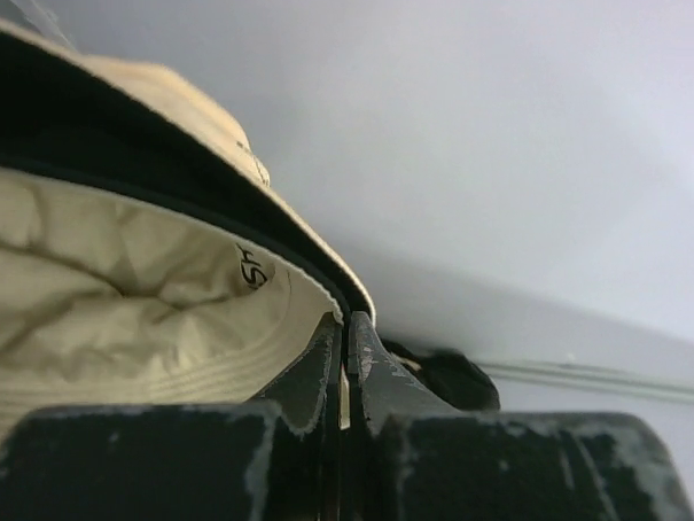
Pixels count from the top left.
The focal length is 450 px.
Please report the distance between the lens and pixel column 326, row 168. roughly 455 mm
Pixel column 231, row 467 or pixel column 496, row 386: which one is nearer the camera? pixel column 231, row 467
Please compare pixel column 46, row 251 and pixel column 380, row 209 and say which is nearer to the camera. pixel column 46, row 251
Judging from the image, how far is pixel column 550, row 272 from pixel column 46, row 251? roughly 493 mm
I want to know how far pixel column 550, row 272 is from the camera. roughly 521 mm
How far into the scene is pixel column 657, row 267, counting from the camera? roughly 466 mm
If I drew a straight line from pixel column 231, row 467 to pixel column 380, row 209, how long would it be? roughly 469 mm
